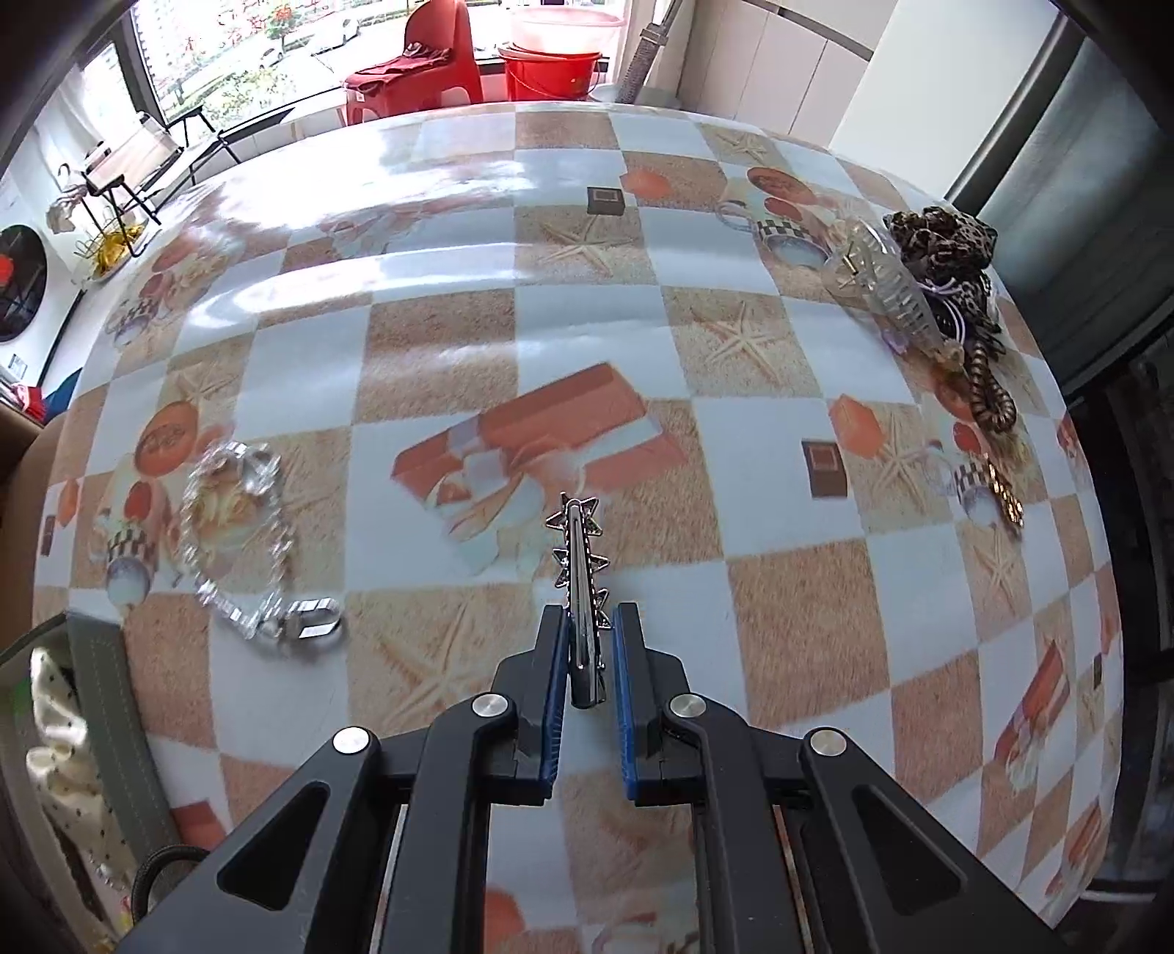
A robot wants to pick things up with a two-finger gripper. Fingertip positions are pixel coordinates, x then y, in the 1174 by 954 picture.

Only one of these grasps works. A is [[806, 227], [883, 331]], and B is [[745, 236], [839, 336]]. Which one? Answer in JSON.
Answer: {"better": "A", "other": "misses"}

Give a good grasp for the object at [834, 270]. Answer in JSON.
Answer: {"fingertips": [[802, 233], [888, 325]]}

